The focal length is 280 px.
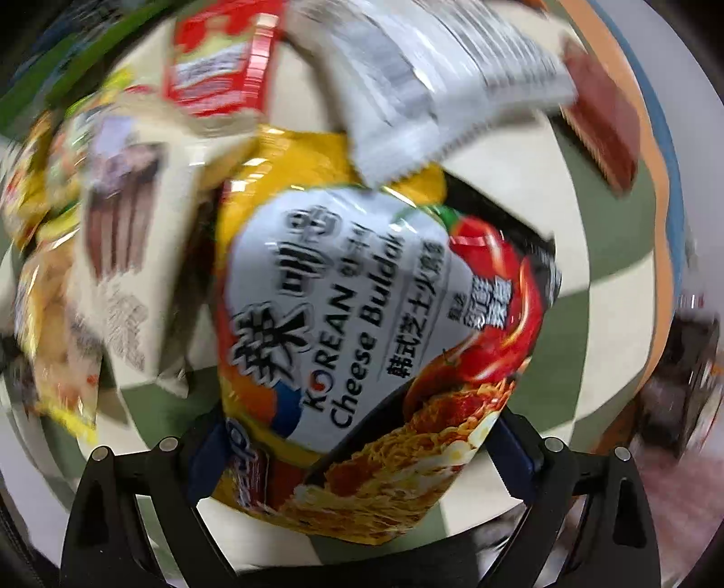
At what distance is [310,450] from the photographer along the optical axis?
7.2 cm

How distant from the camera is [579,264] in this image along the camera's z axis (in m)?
0.094

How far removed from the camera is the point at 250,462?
76 mm

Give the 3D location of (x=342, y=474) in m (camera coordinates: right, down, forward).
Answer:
(-0.006, 0.052, 0.074)

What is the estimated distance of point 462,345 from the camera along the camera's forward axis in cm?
6.4

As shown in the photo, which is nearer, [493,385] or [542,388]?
[493,385]

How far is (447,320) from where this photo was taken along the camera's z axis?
0.206 ft

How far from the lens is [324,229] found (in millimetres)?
59

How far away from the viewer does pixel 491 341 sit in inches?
2.50

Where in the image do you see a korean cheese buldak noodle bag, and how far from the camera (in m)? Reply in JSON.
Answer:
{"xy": [362, 344], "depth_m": 0.064}

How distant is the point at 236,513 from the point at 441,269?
0.174m

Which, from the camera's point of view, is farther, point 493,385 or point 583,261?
point 583,261

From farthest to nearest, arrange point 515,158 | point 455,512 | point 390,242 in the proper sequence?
point 455,512 > point 515,158 > point 390,242

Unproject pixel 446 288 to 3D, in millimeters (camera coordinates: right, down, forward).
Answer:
(19, -4, 61)

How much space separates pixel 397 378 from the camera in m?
0.067

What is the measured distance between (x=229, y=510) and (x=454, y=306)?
0.561 feet

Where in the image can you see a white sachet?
(443,91)

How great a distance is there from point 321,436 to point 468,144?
107mm

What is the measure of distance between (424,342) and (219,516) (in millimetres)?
174
